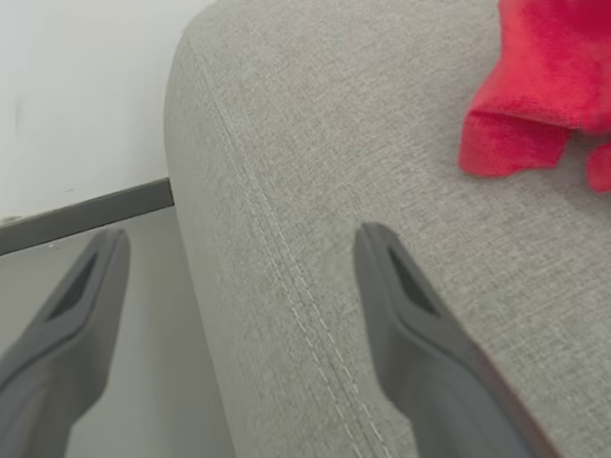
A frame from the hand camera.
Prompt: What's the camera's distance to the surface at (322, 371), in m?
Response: About 0.186 m.

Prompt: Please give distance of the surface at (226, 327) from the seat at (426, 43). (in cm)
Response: The distance is about 15.5 cm.

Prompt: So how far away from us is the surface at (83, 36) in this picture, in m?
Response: That's 0.612 m.

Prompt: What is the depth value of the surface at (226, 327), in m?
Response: About 0.258 m from the camera.

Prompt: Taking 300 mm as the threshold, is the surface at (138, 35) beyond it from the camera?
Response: yes

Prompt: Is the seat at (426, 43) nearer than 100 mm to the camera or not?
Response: no

